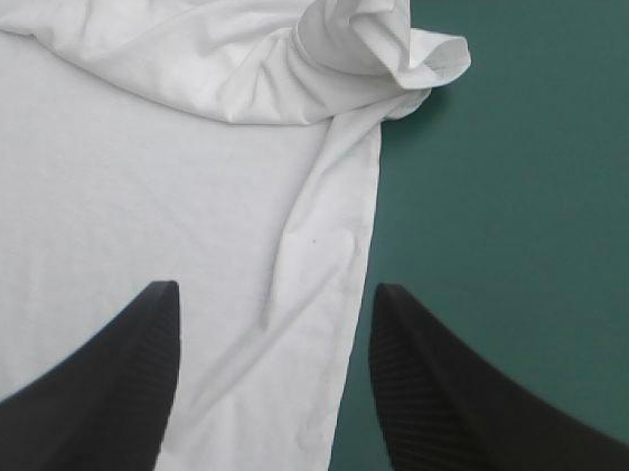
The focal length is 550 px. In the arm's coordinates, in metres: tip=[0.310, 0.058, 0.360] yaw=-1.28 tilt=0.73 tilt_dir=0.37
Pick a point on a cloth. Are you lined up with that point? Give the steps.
Cloth: pixel (138, 113)
Going straight down, the gripper lands at: (293, 369)
Gap right in the picture ≈ -0.129 m
Gap up in the picture ≈ 0.197 m
Picture right, in the arm's axes = (cos(yaw), sin(yaw)) = (cos(-1.28), sin(-1.28)) = (0.287, -0.958)
Picture up, in the arm's axes = (-sin(yaw), cos(yaw)) = (0.958, 0.287)
Move = gap right × picture right + gap up × picture up = -0.129 × (0.287, -0.958) + 0.197 × (0.958, 0.287) = (0.152, 0.180) m
Target = tip + move = (0.310, 0.058) + (0.152, 0.180) = (0.462, 0.238) m
Distance to move = √(0.152² + 0.180²) = 0.236 m
Lined up (within 0.02 m)? 0.236 ≥ 0.02, so no
